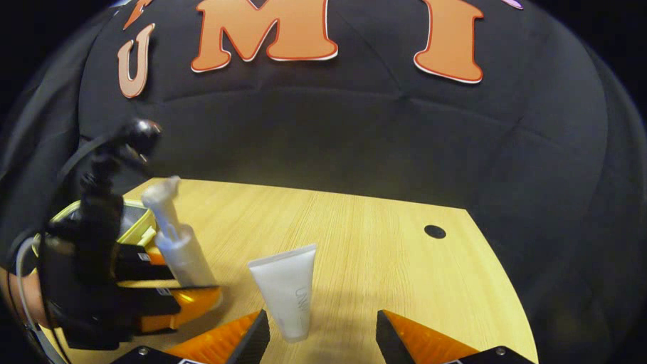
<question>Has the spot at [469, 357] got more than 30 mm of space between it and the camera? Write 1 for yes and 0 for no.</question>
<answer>1</answer>
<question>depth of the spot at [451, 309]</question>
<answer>295 mm</answer>
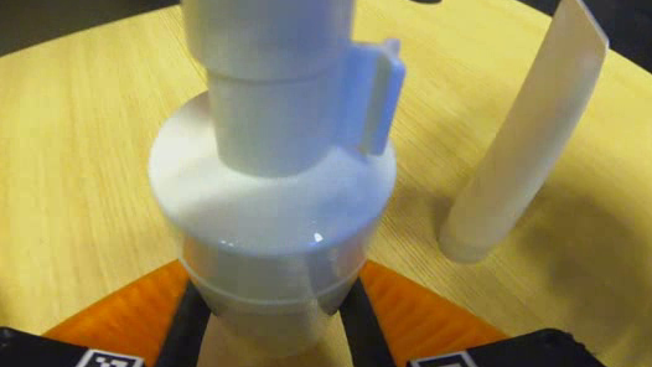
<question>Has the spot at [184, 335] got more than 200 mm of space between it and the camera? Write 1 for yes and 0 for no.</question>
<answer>0</answer>
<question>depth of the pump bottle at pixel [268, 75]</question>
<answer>60 mm</answer>
